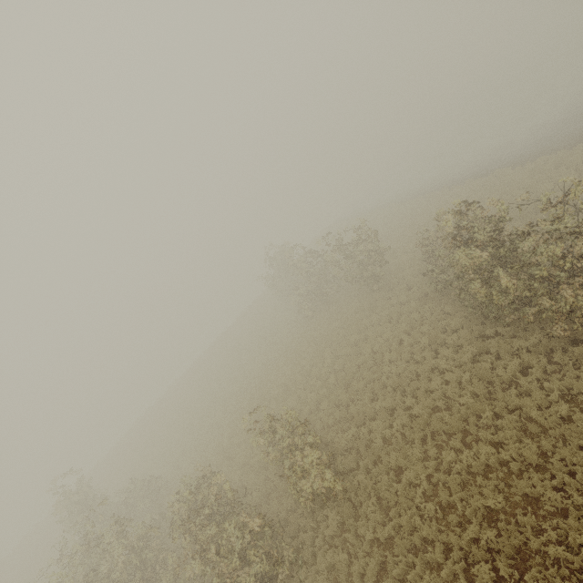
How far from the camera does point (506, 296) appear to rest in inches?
464

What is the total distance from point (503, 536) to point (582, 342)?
7317 millimetres

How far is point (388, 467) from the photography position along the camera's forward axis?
12.0 metres

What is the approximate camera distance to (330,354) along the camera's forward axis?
20.0 m

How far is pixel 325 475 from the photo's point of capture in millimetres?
11867

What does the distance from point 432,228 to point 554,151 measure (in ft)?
31.1

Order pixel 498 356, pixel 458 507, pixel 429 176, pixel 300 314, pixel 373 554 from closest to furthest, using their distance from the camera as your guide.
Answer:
1. pixel 458 507
2. pixel 373 554
3. pixel 498 356
4. pixel 300 314
5. pixel 429 176

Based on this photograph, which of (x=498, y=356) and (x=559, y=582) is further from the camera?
(x=498, y=356)

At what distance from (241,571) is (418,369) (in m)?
10.8

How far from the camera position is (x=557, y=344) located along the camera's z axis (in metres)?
11.0

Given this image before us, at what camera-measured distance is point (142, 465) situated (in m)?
27.0

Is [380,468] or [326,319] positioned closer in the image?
[380,468]

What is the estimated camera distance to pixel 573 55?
33.1m

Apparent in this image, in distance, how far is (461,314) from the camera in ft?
49.7

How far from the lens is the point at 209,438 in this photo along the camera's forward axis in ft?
74.8

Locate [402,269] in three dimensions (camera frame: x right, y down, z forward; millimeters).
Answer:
(8650, -1744, 22781)

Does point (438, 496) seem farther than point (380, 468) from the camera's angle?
No

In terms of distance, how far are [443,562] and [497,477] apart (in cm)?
307

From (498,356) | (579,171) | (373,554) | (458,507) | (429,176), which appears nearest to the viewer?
(458,507)
